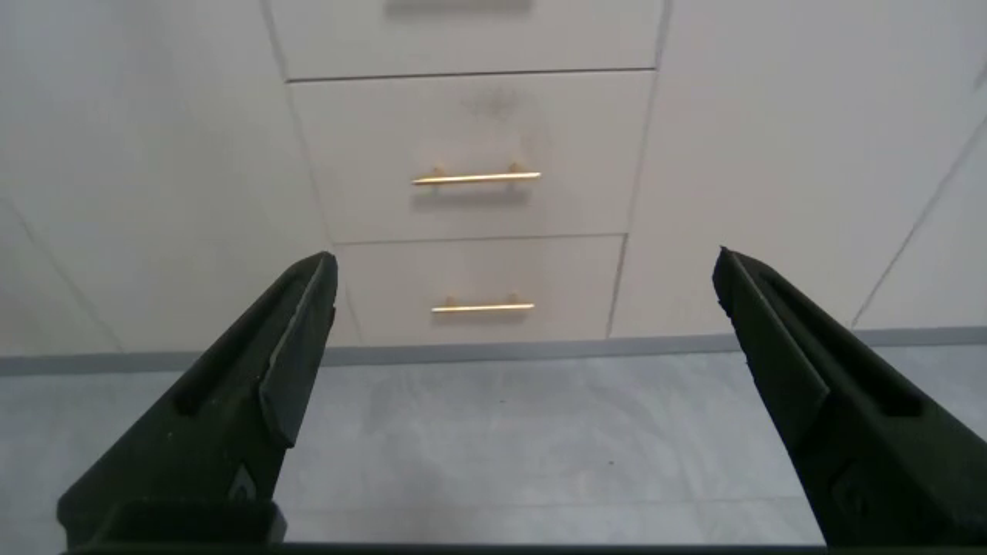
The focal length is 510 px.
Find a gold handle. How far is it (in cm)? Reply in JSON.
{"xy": [515, 176], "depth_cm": 60.8}
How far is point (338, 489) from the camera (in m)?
0.731
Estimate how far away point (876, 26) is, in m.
0.517
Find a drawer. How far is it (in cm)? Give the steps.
Position in the image: (557, 124)
Edges: (311, 163), (638, 151)
Span in pixels = sqrt((638 - 311)**2 + (163 - 151)**2) = 327 px
Real span ~ 39.5 cm
Distance from the camera = focal length * real span / span in pixels = 510 * 39.5 / 327 = 61.6 cm
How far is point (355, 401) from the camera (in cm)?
82.9
